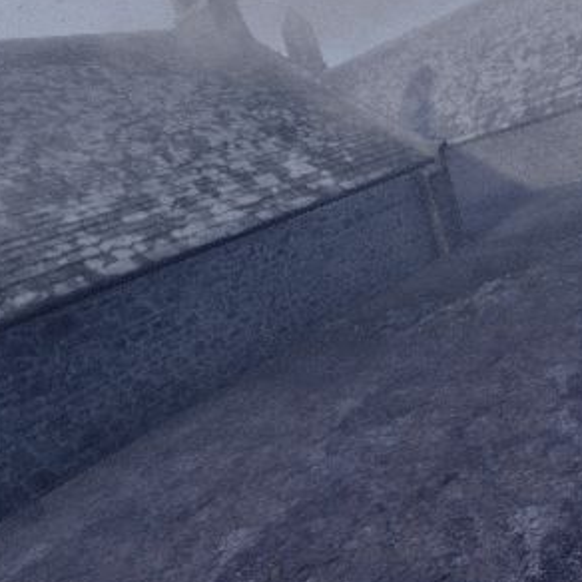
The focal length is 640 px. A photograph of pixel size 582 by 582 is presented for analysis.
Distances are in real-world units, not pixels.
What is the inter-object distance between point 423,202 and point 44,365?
11.9 metres

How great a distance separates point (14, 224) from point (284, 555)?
8754mm

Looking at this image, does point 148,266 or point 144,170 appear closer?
point 148,266

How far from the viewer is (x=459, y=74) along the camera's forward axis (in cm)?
3021

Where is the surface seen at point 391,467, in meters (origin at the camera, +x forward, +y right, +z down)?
(7.42, 1.22, 2.11)

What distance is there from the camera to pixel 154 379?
1254 centimetres

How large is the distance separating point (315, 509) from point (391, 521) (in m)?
1.12

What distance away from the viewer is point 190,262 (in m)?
13.4

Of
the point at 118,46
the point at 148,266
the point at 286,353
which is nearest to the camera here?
the point at 148,266

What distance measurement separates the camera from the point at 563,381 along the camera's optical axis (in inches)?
311

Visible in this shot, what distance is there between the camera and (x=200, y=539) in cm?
751

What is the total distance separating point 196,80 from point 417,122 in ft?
48.4

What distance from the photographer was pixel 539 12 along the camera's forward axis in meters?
28.3

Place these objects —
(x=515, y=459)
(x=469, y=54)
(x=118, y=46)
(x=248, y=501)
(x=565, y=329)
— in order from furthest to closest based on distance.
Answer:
(x=469, y=54)
(x=118, y=46)
(x=565, y=329)
(x=248, y=501)
(x=515, y=459)

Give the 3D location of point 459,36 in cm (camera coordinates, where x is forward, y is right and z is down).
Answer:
(3179, 858, -1272)

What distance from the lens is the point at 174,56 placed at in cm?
2016

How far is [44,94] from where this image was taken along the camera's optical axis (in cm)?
1661

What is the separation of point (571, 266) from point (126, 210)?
369 inches

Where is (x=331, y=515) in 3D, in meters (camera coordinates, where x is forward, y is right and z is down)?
(6.88, 0.47, 2.46)

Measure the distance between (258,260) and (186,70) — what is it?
792 centimetres

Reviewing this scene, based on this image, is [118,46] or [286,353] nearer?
[286,353]

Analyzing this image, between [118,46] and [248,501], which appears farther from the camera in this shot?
[118,46]

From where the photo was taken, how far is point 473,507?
5988 mm
